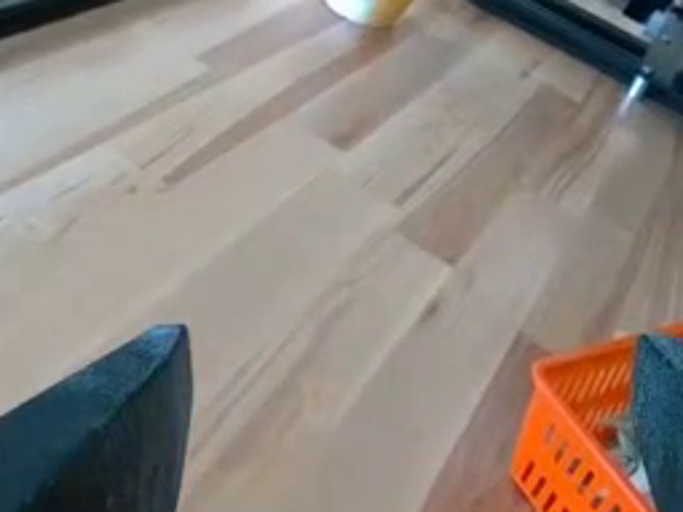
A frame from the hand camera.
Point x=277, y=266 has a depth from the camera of 0.407 metres.
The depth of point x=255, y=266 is 0.402 metres.
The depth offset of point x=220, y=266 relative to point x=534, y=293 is -0.062 metres.
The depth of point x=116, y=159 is 0.429 metres.
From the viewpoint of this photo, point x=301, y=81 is 0.551 metres away.
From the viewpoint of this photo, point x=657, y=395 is 0.108 metres away.
